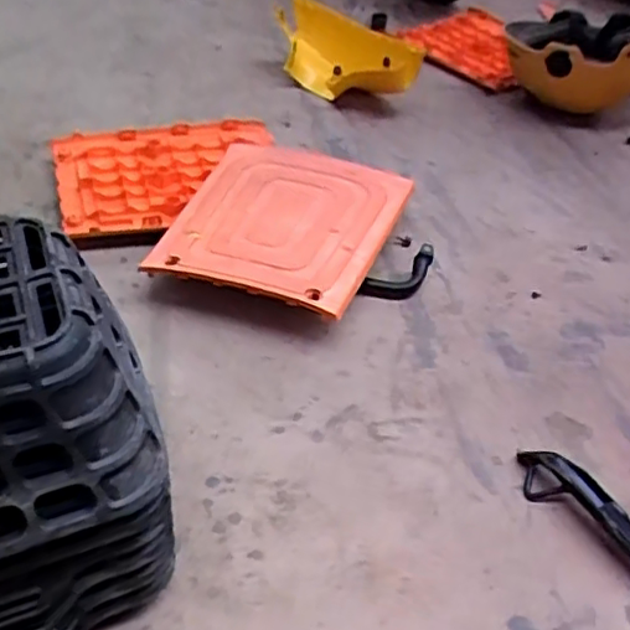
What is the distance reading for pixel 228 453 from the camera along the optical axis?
67.4 centimetres

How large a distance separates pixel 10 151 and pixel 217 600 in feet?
2.374

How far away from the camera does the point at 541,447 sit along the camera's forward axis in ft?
2.339

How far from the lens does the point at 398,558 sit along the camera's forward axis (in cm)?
60.2

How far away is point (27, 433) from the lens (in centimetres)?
42.7

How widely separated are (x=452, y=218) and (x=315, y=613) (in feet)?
2.054

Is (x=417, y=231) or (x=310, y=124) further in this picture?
(x=310, y=124)

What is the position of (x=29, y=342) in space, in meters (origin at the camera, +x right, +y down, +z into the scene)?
(-0.171, 0.017, 0.427)

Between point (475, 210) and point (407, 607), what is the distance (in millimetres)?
640

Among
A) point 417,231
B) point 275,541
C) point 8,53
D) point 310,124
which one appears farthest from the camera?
point 8,53

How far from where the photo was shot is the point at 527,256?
1000 millimetres

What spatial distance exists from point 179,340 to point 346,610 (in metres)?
0.346

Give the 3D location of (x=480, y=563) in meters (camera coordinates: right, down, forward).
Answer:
(0.141, 0.212, 0.604)

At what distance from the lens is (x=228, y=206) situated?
90.0cm

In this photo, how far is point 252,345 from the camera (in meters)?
0.793

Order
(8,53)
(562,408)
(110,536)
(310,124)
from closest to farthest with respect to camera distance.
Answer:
(110,536) → (562,408) → (310,124) → (8,53)

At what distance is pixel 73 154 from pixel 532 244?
666 millimetres

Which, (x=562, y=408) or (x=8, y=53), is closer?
(x=562, y=408)

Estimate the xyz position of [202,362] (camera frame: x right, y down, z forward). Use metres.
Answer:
(-0.120, 0.051, 0.761)

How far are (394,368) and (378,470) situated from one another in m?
0.143

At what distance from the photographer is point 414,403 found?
0.744 metres

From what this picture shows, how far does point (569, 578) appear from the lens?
600 millimetres

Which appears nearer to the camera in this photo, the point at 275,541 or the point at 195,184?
the point at 275,541
